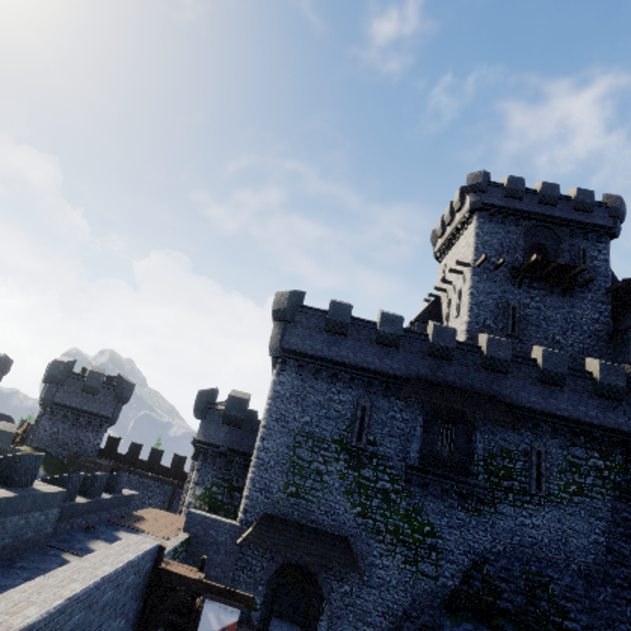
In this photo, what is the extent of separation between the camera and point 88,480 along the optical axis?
817 inches

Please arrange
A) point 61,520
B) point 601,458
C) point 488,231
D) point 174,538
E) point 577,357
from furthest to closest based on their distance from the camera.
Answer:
1. point 488,231
2. point 577,357
3. point 601,458
4. point 174,538
5. point 61,520

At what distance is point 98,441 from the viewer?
39.4m

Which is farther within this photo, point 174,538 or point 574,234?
point 574,234

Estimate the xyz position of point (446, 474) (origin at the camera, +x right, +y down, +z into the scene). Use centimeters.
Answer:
(651, 797, 2706)

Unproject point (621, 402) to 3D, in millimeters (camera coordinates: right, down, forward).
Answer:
(16322, 4421, 28996)

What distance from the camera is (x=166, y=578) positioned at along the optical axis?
16019 millimetres

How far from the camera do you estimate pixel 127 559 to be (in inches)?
520

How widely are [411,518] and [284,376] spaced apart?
9567 mm

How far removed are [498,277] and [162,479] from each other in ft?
101

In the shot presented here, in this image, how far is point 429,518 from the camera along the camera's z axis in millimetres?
26973

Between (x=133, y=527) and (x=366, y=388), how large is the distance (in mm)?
13745

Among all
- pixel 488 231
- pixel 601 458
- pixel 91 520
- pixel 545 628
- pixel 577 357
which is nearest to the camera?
pixel 91 520

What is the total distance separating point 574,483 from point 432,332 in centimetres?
1016

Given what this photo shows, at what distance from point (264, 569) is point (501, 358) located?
1671 cm

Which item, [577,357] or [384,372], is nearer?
[384,372]

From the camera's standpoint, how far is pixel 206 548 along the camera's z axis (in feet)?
84.0

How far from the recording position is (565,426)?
28681mm

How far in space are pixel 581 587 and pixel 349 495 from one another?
11.3m

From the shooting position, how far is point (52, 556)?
50.1 ft

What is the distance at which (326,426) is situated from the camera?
91.3ft

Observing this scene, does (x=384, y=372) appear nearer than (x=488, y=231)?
Yes

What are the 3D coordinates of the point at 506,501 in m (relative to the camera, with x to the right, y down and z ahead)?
(9.57, 9.31, 27.50)
